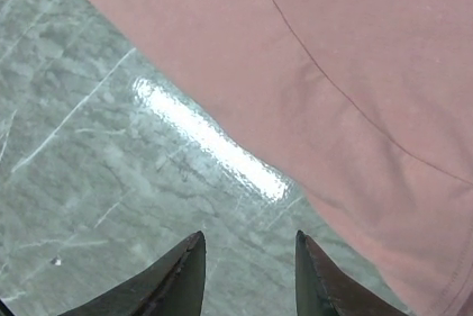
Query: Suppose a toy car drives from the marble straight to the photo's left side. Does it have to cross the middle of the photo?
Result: no
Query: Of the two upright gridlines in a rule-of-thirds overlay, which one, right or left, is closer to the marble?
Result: left
